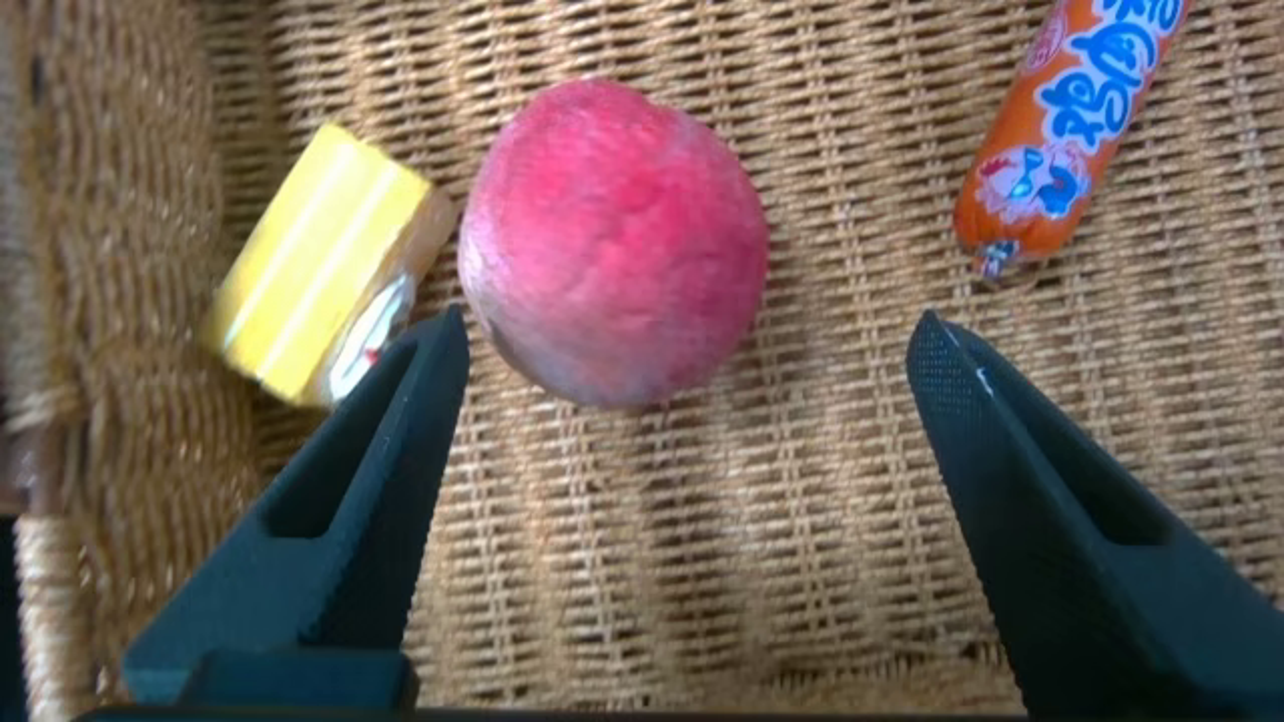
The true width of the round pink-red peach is 0.062 meters.
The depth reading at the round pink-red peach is 0.121 meters.
